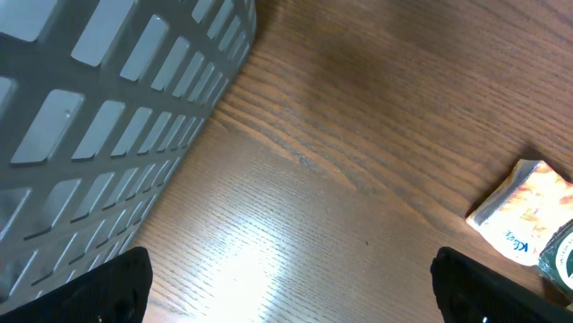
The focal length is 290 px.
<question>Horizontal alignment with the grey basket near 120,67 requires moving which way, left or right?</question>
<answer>left</answer>
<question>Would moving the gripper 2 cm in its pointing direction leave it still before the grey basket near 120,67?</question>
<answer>yep</answer>
